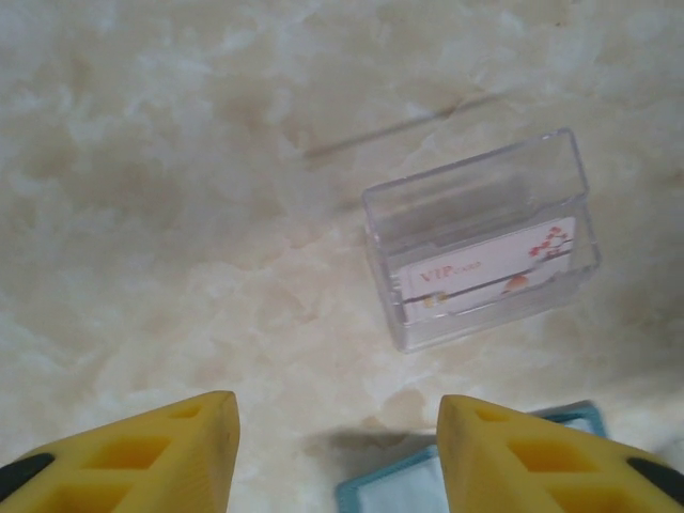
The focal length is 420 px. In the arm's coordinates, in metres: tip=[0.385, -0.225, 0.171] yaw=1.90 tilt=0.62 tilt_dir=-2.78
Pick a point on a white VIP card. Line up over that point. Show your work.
White VIP card: at (464, 278)
Going straight down, the gripper lands at: (343, 362)
Error right in the picture ≈ 0.063 m
Error up in the picture ≈ 0.045 m
Picture right, in the arm's axes = (cos(yaw), sin(yaw)) = (cos(1.90), sin(1.90)) = (-0.323, 0.946)
Picture up, in the arm's axes = (-sin(yaw), cos(yaw)) = (-0.946, -0.323)
Move = error right × picture right + error up × picture up = 0.063 × (-0.323, 0.946) + 0.045 × (-0.946, -0.323) = (-0.063, 0.045) m
Goal = tip + move = (0.385, -0.225) + (-0.063, 0.045) = (0.322, -0.180) m
Distance to move = √((-0.063)² + 0.045²) = 0.077 m
Lined up before moving (within 0.02 m)? 0.077 ≥ 0.02, so no
